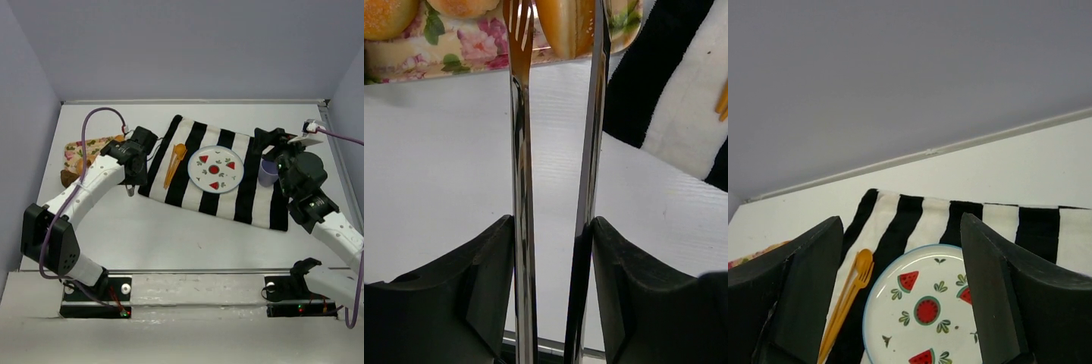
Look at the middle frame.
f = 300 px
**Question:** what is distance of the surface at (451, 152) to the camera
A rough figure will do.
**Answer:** around 29cm

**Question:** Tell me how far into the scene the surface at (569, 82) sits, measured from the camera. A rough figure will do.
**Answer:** around 24cm

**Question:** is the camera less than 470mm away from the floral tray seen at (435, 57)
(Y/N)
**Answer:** Y

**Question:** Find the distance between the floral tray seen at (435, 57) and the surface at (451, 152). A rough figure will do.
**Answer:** around 9cm

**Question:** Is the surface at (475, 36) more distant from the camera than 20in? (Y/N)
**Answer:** N

